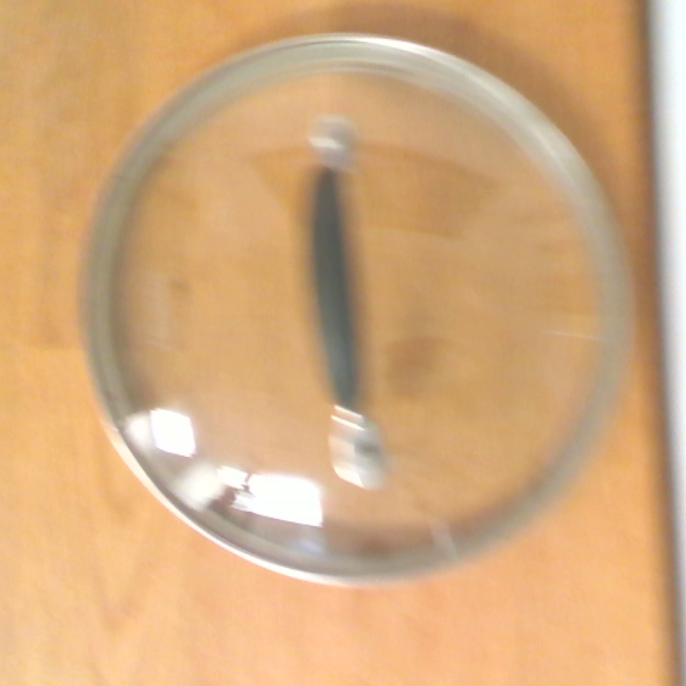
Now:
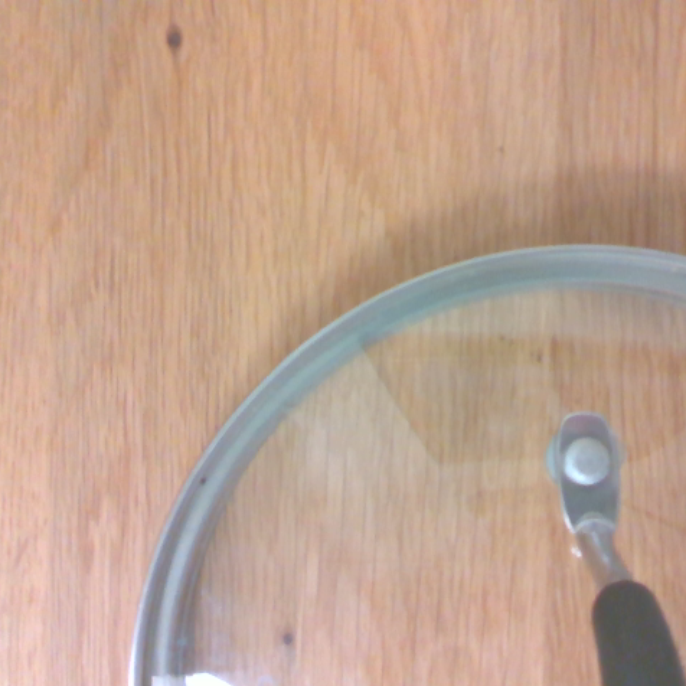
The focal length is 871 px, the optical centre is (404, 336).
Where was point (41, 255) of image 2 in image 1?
[48, 59]
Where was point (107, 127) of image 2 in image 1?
out of view
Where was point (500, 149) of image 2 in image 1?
out of view
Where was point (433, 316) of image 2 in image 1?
[290, 90]
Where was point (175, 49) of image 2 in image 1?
out of view
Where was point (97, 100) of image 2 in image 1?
out of view
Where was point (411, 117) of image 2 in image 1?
out of view
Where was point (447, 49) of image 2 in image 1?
out of view
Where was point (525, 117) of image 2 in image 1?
out of view
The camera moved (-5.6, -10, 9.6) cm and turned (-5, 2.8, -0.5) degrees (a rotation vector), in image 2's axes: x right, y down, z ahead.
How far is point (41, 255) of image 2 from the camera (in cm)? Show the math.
Match in image 1: (48, 59)
Lens distortion: small
Without the rotation = (48, 59) rotated by (5, -2.8, 0.5) degrees = (-13, -38)
Shift in y = -38 - 255 = -293 px
Pixels from centre = -38 - 336 = -374 px
Depth = (focal length * move down - pixels from centre * move ahead) / shift = (871 * (-10) - (-374) * 9.6) / (-293) = (-8710 - (-3590.4)) / (-293) = -5119.6 / (-293) = 17.5 cm
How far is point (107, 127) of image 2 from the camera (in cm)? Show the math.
Match in image 1: out of view, so can't triangulate
Depth by eye ≈ 18.0 cm
